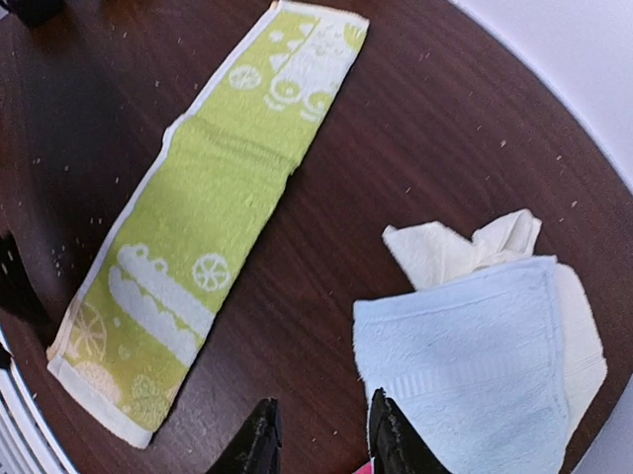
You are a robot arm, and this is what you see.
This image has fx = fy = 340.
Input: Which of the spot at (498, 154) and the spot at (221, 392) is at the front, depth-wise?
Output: the spot at (221, 392)
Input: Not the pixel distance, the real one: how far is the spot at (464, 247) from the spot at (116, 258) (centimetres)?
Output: 29.5 cm
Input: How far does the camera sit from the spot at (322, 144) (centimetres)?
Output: 29.7 cm
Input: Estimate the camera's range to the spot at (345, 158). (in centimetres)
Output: 29.5 cm
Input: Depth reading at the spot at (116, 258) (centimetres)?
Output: 25.2 cm
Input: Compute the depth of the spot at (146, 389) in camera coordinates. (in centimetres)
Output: 22.5 cm
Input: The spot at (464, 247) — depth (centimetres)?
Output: 26.0 cm
